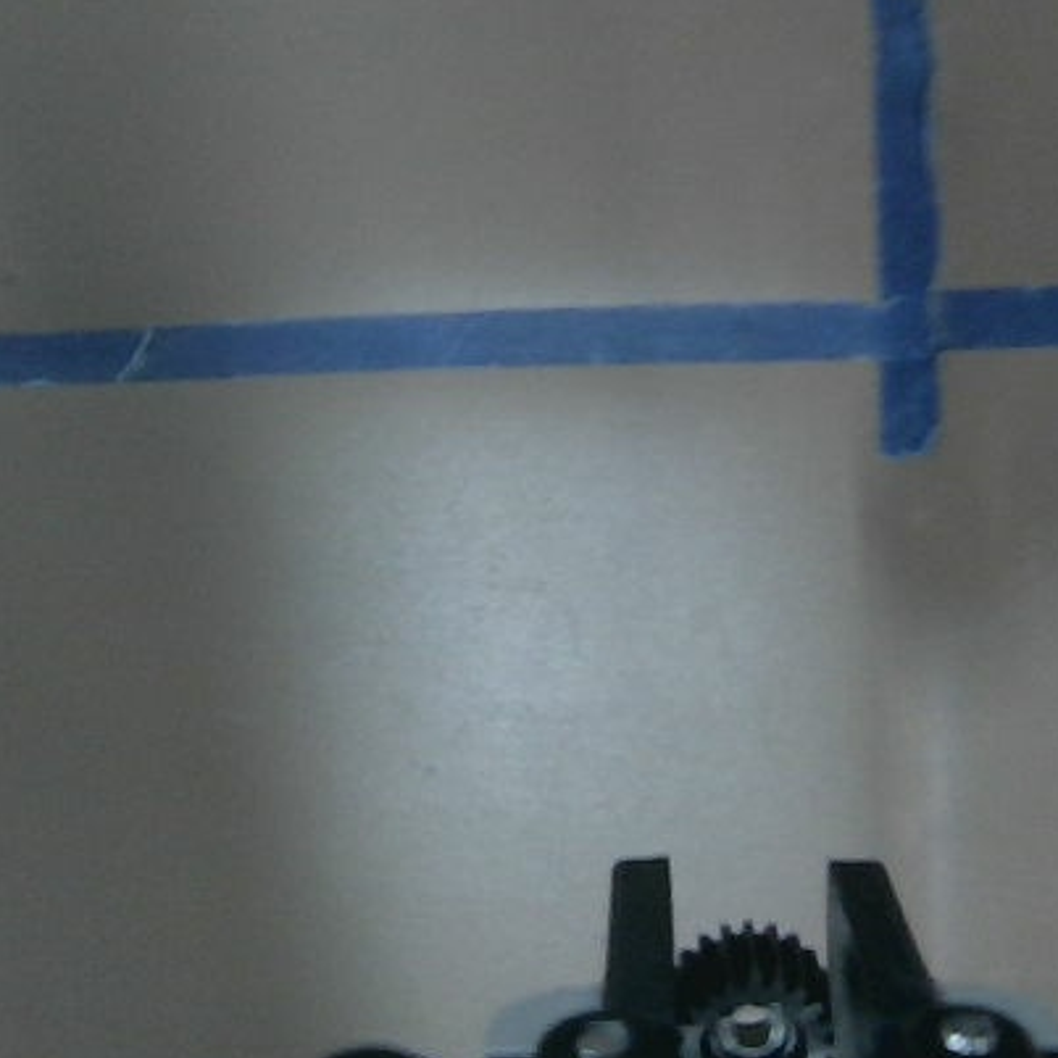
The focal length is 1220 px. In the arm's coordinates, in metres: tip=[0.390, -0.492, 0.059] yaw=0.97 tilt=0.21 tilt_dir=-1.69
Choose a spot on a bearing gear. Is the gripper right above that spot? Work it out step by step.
Bearing gear: pixel (748, 990)
Spot straight below the gripper: (748, 938)
Error right in the picture ≈ 0.001 m
Error up in the picture ≈ -0.004 m
Picture right, in the arm's axes = (cos(yaw), sin(yaw)) = (cos(0.97), sin(0.97)) = (0.565, 0.825)
Picture up, in the arm's axes = (-sin(yaw), cos(yaw)) = (-0.825, 0.565)
Move = error right * picture right + error up * picture up = 0.001 * (0.565, 0.825) + (-0.004) * (-0.825, 0.565) = (0.004, -0.001) m
Target = tip + move = (0.390, -0.492) + (0.004, -0.001) = (0.394, -0.493) m
Length of the move = sqrt(0.004^2 + (-0.001)^2) = 0.004 m
Lined up (within 0.02 m)? 0.004 < 0.02, so yes
